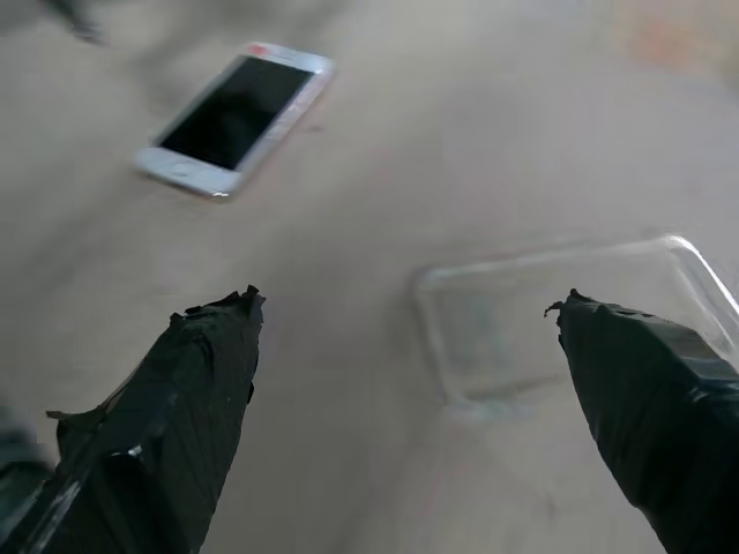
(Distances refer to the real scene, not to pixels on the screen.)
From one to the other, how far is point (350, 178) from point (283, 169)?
1.32 inches

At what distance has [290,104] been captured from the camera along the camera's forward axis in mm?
245

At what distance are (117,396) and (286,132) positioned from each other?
19.3 cm

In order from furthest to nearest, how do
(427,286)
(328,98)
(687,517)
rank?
(328,98)
(427,286)
(687,517)

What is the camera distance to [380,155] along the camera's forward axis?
22.7 centimetres

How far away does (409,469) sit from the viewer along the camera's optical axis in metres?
0.15

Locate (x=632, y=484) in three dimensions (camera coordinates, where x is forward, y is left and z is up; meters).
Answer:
(0.074, -0.044, -0.034)

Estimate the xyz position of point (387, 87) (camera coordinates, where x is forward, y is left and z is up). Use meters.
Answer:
(0.253, -0.013, 0.106)

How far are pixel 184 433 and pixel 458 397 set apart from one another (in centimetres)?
11.6

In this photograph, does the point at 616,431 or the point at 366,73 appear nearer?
the point at 616,431

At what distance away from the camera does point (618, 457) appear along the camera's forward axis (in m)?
0.08

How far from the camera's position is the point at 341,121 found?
240 mm

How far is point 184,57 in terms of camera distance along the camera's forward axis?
26.6cm

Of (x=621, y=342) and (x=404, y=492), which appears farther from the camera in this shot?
(x=404, y=492)

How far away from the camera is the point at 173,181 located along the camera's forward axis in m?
0.22

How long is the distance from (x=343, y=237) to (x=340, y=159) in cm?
4.8

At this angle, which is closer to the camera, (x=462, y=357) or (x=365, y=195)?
(x=462, y=357)

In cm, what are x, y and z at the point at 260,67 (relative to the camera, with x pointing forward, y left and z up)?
(26.1, 6.0, 12.1)

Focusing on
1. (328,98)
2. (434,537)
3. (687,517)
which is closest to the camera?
(687,517)

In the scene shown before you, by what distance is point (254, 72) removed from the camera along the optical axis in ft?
0.85

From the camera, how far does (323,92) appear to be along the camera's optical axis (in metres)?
0.25

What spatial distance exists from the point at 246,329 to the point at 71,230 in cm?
15.3
